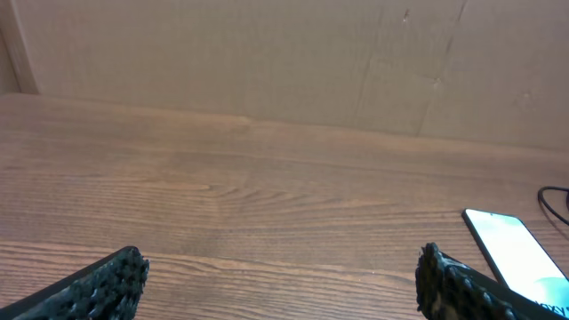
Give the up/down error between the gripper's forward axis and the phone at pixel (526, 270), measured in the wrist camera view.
Down 6.9 in.

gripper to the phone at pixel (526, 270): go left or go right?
Right.

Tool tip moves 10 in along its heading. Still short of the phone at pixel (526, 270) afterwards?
No.

